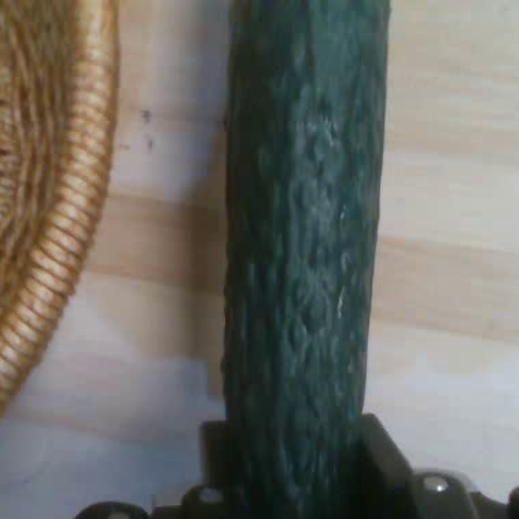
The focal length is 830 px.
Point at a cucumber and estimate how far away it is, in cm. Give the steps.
Pixel: (308, 58)
Opposite edges: (226, 294), (370, 298)
Span in the image = sqrt((370 - 226)^2 + (298 - 294)^2) = 144 px
Actual span ≈ 2.8 cm
Distance from the camera = focal length * actual span / span in the image = 830 * 2.8 / 144 = 16.1 cm
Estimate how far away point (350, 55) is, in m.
0.16
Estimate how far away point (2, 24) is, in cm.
24.7
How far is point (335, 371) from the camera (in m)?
0.16
